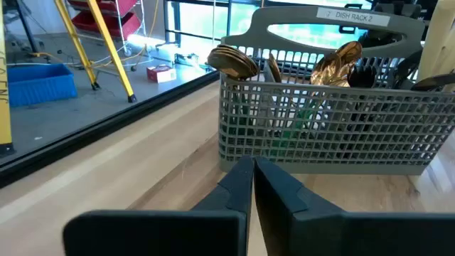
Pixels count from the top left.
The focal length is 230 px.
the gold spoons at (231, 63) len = 51mm
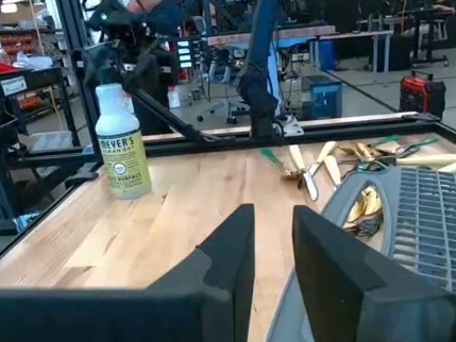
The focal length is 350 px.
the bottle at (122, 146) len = 185mm
